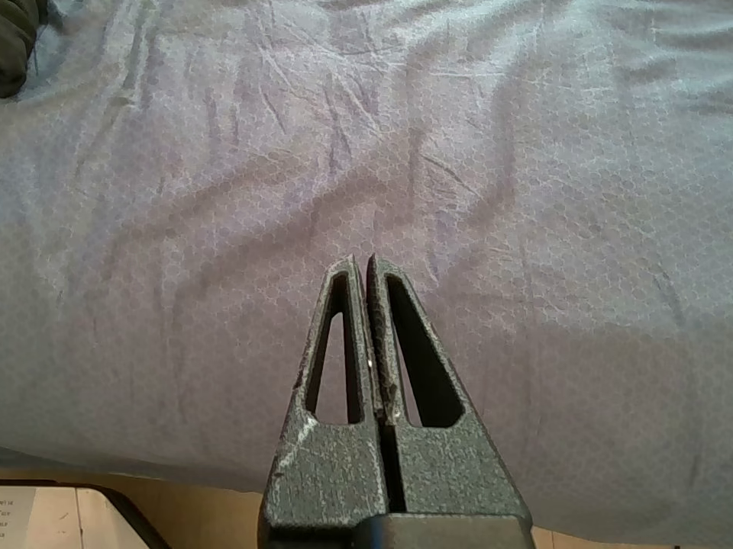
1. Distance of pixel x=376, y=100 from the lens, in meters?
That's 0.369 m.
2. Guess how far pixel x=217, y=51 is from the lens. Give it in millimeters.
I'd say 378 mm.
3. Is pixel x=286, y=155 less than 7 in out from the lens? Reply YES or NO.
NO
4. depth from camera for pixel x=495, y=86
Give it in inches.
15.2 in or so.
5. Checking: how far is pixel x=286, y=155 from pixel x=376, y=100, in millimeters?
Roughly 86 mm in a straight line.
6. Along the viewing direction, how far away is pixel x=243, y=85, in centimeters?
Its depth is about 36.4 cm.
